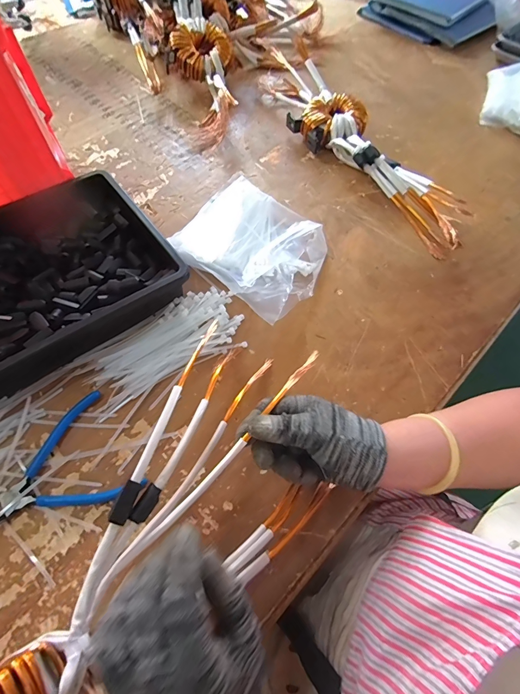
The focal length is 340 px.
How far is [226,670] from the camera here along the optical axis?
188mm

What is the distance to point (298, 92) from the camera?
0.71 m

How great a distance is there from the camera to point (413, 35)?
33.47 inches

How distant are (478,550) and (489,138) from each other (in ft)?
2.55

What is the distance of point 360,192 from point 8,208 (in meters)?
0.54

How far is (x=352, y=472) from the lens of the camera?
278 mm

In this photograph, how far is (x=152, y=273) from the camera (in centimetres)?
46.2

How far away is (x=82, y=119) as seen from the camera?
0.66 metres

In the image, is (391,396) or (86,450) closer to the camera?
(86,450)

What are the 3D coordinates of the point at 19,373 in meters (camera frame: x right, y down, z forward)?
(-0.273, 0.031, 0.383)

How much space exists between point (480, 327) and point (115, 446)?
1.623ft

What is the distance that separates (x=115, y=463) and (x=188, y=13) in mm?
861

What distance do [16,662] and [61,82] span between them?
96.3 centimetres

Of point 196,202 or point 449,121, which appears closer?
point 196,202

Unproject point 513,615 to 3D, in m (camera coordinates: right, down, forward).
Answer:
(0.140, 0.148, 0.186)

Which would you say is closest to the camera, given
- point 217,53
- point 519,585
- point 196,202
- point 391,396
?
point 519,585

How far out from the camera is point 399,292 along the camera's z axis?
485 mm

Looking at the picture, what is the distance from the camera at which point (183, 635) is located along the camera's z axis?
0.18 metres

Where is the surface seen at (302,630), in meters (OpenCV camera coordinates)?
(0.046, 0.302, 0.358)

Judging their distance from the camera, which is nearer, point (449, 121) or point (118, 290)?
point (118, 290)

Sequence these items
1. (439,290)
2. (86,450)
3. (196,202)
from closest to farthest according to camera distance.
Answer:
(86,450) → (439,290) → (196,202)

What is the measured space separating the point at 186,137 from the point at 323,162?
0.27 metres

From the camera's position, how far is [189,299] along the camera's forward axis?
1.470 feet
